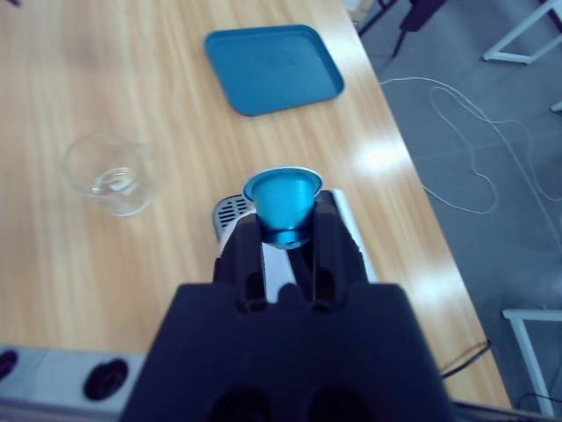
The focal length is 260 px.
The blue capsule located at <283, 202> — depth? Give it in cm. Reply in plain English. The estimated depth of the blue capsule located at <283, 202> from the camera is 10.3 centimetres.
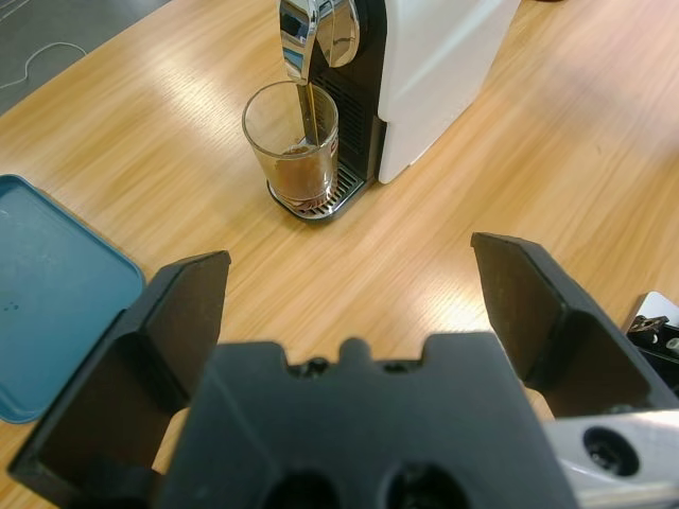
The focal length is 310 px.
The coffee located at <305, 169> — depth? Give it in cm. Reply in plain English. The estimated depth of the coffee located at <305, 169> from the camera is 25.2 centimetres.
